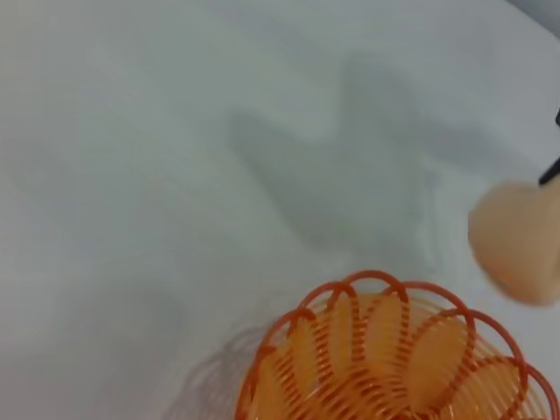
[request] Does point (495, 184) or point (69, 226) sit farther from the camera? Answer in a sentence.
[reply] Of the two, point (495, 184) and point (69, 226), the farther is point (495, 184).
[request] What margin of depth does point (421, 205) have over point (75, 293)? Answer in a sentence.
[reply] How much farther point (421, 205) is than point (75, 293) from the camera: 0.164m.
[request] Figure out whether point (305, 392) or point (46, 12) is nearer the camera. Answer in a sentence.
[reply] Of point (46, 12) and point (305, 392), the shallower in depth is point (305, 392).
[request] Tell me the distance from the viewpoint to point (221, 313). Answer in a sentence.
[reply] The distance from the camera to point (221, 313) comes out to 0.376m.
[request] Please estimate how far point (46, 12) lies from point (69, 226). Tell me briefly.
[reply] The distance from point (46, 12) to point (69, 226) is 0.161m.
